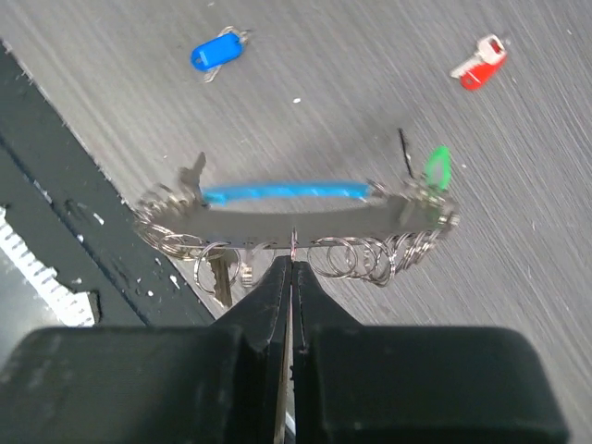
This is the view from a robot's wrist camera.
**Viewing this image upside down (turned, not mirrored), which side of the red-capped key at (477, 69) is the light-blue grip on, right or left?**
Right.

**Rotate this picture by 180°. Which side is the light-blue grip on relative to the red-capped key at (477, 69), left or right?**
Right.

